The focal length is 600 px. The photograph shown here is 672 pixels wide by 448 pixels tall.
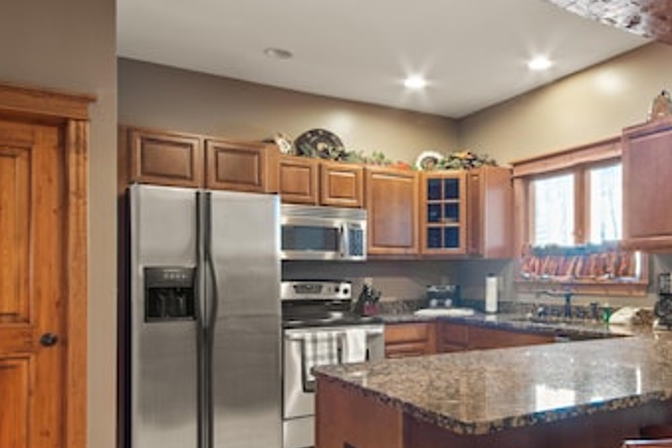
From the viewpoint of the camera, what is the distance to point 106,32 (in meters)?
3.63

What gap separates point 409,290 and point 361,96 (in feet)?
5.91

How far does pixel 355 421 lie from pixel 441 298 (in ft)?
12.6

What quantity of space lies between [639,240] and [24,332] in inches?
135

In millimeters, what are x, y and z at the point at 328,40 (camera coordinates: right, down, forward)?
(-17, -1219, 4169)

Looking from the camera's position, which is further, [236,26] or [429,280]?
[429,280]

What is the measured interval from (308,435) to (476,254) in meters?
2.00

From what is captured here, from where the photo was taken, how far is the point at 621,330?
334 centimetres

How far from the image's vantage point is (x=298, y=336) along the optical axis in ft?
14.0

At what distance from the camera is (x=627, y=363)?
6.41ft

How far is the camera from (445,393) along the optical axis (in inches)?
60.8

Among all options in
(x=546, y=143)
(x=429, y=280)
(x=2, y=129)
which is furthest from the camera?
(x=429, y=280)

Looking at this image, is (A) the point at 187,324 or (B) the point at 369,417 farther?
(A) the point at 187,324

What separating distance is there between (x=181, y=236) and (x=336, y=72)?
1793 millimetres

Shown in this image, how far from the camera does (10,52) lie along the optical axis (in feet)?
11.4

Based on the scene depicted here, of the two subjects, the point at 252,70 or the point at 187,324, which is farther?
the point at 252,70

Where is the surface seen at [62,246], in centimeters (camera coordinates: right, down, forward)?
(-141, 14, 353)

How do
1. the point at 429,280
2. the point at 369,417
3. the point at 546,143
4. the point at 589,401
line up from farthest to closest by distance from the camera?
the point at 429,280 → the point at 546,143 → the point at 369,417 → the point at 589,401

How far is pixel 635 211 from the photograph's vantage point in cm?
336

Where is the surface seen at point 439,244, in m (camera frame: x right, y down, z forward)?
(0.92, 0.19, 5.14)

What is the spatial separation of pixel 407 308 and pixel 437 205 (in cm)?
102

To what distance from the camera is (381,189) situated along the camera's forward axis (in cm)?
507

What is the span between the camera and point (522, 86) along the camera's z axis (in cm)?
486
